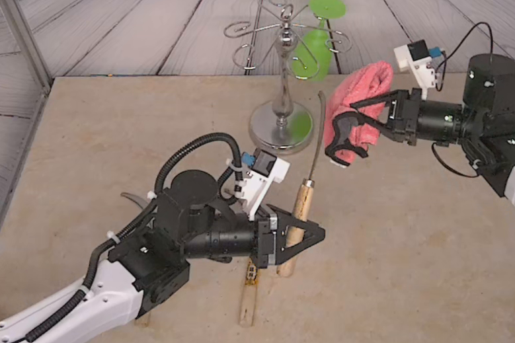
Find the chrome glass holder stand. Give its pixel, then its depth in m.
(283, 123), 1.114 m
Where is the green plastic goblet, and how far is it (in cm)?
(316, 45), 100.7 cm
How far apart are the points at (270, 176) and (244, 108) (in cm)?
52.7
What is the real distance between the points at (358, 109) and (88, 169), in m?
0.627
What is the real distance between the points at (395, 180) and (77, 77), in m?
0.810
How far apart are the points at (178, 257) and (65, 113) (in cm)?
71.6
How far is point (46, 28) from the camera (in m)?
1.163
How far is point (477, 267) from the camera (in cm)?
92.9
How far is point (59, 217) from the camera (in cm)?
100.3
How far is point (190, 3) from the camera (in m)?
1.112
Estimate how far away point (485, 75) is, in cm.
61.9
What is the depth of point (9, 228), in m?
0.980
